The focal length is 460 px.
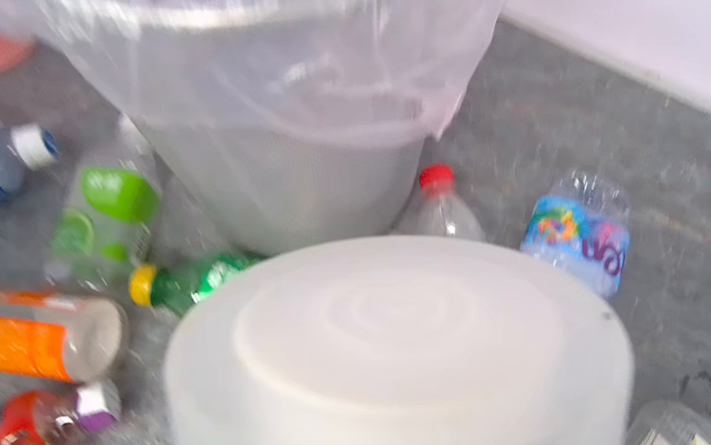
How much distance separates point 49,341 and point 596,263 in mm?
423

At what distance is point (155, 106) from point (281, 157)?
0.235 ft

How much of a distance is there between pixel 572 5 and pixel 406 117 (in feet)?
1.314

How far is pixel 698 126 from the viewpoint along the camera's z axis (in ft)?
1.623

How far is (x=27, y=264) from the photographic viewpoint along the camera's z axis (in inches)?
17.23

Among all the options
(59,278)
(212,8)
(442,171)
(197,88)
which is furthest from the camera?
(442,171)

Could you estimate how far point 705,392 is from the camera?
1.222ft

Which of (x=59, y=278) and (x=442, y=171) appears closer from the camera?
(x=59, y=278)

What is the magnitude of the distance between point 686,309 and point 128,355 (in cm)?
49.6

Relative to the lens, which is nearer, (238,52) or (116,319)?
(238,52)

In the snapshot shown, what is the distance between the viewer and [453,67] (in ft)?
0.746

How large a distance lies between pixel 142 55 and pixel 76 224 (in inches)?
10.10

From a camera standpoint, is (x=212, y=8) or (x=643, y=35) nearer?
(x=212, y=8)

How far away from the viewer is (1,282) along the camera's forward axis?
0.431 metres

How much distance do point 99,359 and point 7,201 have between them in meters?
0.197

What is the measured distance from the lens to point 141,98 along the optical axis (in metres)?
0.202

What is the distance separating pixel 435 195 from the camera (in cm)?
41.9

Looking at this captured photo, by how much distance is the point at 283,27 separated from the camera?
17.5 cm

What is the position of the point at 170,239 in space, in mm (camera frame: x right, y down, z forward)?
(-167, 15, 445)

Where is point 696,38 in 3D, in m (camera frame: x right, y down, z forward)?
(0.370, -0.185, 0.478)

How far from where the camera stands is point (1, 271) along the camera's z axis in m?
0.435

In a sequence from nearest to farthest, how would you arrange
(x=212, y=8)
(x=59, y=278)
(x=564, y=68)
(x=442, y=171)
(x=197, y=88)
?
(x=212, y=8) < (x=197, y=88) < (x=59, y=278) < (x=442, y=171) < (x=564, y=68)

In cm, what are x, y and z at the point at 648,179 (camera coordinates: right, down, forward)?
(31.1, -4.2, 46.6)
